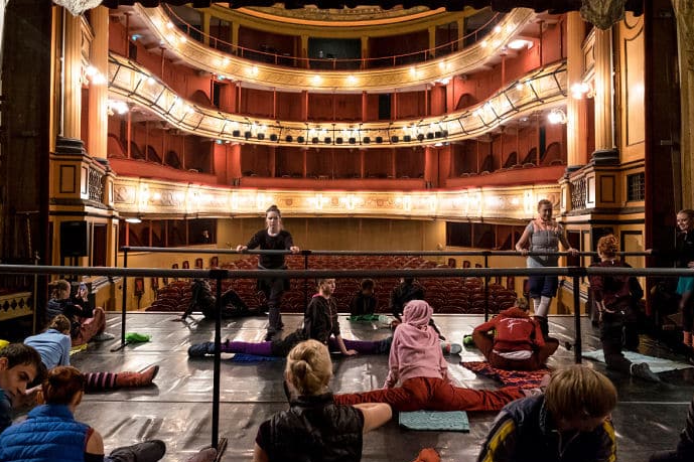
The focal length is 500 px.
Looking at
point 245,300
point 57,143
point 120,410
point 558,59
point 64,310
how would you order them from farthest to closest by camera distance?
point 558,59 → point 245,300 → point 57,143 → point 64,310 → point 120,410

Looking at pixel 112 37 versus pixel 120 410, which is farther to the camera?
pixel 112 37

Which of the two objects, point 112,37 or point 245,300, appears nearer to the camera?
point 245,300

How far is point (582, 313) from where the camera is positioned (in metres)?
9.10

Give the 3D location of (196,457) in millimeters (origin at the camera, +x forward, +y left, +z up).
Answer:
(2722, 794, -1196)

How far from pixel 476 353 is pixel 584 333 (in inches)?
71.4

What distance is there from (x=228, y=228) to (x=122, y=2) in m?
18.2

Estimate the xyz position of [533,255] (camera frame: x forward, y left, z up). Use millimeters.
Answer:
(5353, -1977, -252)

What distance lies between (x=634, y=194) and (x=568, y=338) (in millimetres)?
3749

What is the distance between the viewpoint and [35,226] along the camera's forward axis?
6474 millimetres

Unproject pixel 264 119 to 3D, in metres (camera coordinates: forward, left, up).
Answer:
(24.11, 4.00, 5.43)

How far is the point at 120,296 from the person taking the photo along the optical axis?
13.1 meters

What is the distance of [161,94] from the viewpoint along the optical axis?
1755 centimetres

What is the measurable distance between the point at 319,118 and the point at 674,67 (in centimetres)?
2154

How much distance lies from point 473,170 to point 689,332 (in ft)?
64.2

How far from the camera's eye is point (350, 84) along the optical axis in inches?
989

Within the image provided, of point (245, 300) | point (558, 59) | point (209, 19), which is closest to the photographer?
point (245, 300)

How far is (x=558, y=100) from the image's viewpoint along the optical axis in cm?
1547

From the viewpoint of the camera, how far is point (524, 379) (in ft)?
14.2

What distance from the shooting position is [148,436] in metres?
3.22

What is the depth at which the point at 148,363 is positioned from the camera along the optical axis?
4951mm

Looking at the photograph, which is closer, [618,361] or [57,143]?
[618,361]

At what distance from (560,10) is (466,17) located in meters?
19.4
